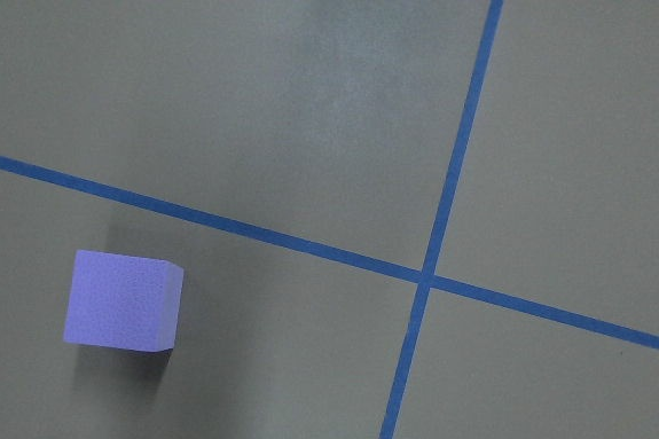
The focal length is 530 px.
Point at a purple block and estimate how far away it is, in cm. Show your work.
Position in the image: (125, 297)
Edges: (118, 347), (129, 257)
Span in pixels = √((129 − 118)² + (347 − 257)²) = 91 px
Actual span ≈ 6.0 cm
Distance = focal length × actual span ÷ span in pixels = 530 × 6.0 ÷ 91 = 34.9 cm
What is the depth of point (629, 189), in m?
0.430
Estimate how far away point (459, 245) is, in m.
0.422
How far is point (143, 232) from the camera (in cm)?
41.4
